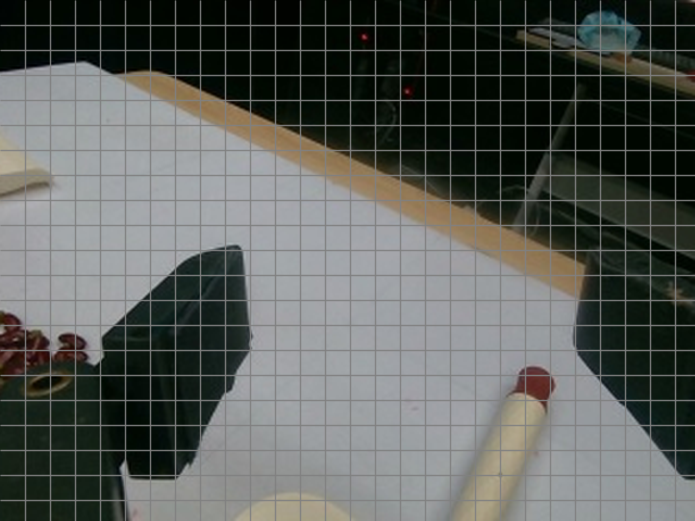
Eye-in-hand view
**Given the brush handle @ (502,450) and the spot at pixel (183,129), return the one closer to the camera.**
The brush handle @ (502,450).

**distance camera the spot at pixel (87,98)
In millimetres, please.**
529 mm.

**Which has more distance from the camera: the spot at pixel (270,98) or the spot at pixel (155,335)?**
The spot at pixel (270,98).

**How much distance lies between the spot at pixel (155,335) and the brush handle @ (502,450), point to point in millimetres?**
218 mm.

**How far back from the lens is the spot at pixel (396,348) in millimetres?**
303 mm.

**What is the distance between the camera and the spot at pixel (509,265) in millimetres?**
426 mm.

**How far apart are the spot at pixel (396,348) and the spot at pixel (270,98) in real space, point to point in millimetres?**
1537 mm.

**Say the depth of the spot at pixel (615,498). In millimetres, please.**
240 mm.

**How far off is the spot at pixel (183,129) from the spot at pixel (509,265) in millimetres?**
361 mm.

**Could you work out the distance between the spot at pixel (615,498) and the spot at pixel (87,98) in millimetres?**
596 mm.

